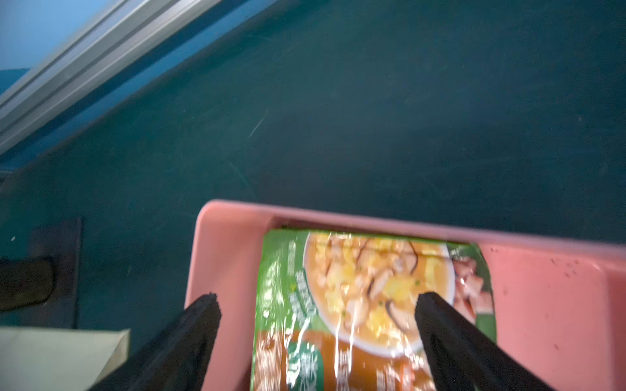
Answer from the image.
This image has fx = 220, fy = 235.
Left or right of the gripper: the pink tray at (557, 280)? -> Should be right.
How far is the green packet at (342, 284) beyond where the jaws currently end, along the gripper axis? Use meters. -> Approximately 0.044 meters.
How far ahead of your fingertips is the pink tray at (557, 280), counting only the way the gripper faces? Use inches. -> The pink tray at (557, 280): 1.3 inches.
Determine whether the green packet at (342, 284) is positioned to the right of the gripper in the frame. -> yes
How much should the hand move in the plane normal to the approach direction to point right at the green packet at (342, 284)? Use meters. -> Move the gripper 0.015 meters right and 0.031 meters down.
